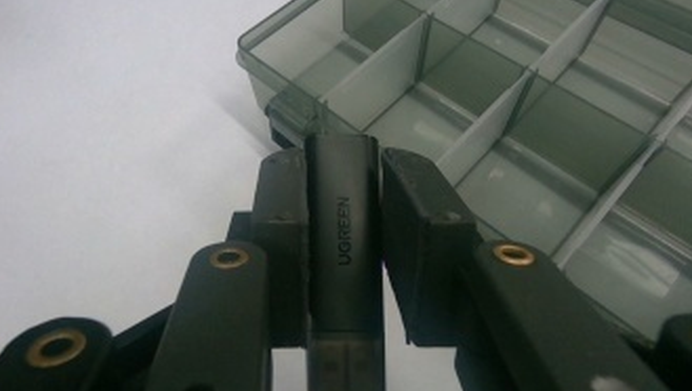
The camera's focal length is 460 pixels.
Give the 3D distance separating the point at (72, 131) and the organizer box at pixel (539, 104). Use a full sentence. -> A string stretched from the point at (72, 131) to the organizer box at pixel (539, 104) would measure 21.2 centimeters.
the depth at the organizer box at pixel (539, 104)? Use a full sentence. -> From the look of it, the organizer box at pixel (539, 104) is 18.3 centimeters from the camera.
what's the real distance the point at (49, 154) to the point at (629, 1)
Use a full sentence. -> The actual distance between the point at (49, 154) and the point at (629, 1) is close to 26.7 centimeters.
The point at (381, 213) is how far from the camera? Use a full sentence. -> Along the camera's viewing axis, the point at (381, 213) is 9.8 centimeters out.
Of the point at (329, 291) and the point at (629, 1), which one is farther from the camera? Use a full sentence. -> Of the point at (629, 1) and the point at (329, 291), the camera is farther from the point at (629, 1).
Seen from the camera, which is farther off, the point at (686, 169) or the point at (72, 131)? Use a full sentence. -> Between the point at (686, 169) and the point at (72, 131), the one lying at greater depth is the point at (72, 131).
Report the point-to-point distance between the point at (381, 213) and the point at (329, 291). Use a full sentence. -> Going straight from the point at (381, 213) to the point at (329, 291) covers 2.0 centimeters.
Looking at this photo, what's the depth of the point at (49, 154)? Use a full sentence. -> Looking through the camera, the point at (49, 154) is about 20.8 centimeters away.
